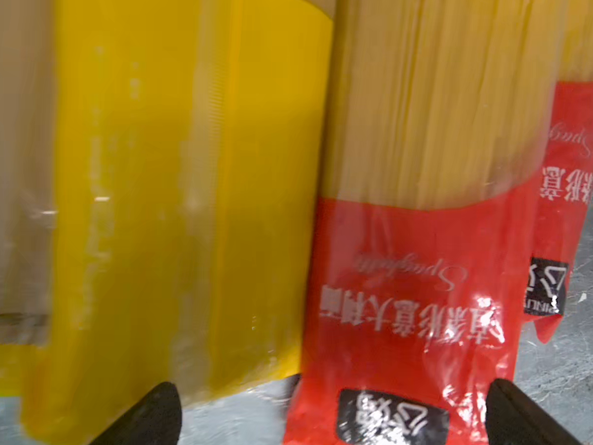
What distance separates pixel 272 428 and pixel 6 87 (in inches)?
6.04

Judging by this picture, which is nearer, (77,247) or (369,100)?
(77,247)

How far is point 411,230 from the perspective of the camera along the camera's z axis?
113mm

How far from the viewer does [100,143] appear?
0.09m

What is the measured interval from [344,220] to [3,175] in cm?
10.3

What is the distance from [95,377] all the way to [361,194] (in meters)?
0.09

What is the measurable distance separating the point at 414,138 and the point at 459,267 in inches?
1.78

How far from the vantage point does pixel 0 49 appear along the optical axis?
103mm

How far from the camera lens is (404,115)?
11.2 centimetres

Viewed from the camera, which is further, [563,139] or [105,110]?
[563,139]

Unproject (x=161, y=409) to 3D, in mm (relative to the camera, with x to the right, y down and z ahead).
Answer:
(-35, 46, 92)

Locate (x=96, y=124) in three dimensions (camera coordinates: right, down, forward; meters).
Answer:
(-0.048, -0.023, 0.087)

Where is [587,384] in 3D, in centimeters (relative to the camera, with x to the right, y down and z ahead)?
(17.0, 8.8, 17.4)

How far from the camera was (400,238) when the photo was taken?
0.372 feet

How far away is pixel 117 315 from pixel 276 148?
62 millimetres

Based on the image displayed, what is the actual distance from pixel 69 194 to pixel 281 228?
0.06 m

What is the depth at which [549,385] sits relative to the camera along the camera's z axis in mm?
172

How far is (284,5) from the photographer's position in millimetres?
100

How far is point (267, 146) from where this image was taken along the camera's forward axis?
0.10m

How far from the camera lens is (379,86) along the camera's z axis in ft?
0.37

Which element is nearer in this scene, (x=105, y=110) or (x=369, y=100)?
(x=105, y=110)
